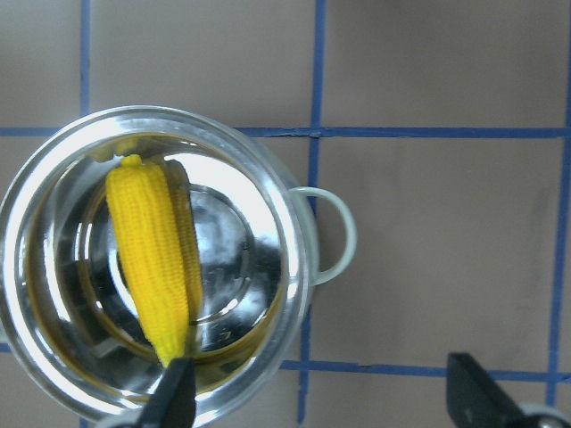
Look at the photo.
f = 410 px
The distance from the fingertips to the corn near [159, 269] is 9 inches.
